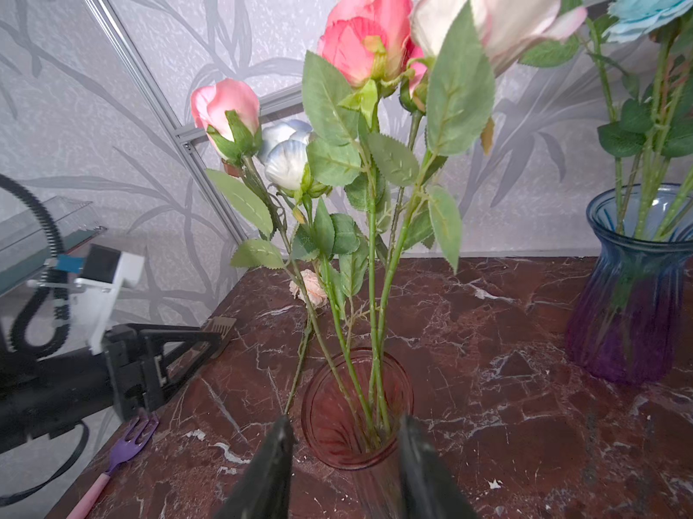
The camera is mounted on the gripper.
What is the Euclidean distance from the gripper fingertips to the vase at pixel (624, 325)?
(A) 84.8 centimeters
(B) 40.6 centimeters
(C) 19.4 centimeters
B
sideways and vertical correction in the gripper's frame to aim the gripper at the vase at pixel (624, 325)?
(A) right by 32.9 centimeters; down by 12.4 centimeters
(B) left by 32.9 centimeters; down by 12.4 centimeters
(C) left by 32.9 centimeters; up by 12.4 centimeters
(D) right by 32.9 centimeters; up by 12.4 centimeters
A
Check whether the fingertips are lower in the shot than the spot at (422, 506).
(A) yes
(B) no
B
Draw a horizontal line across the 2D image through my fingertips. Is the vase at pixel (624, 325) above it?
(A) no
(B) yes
B
